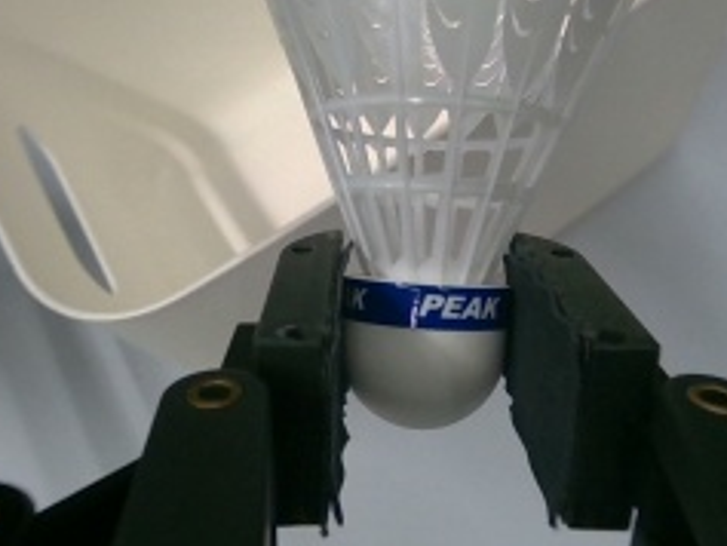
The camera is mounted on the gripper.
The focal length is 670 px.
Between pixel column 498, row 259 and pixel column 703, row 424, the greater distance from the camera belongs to pixel column 498, row 259.
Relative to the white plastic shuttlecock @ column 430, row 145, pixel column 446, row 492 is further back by 199 mm.
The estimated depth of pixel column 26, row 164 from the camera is 225 mm.
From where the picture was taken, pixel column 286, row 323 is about 70 mm away.
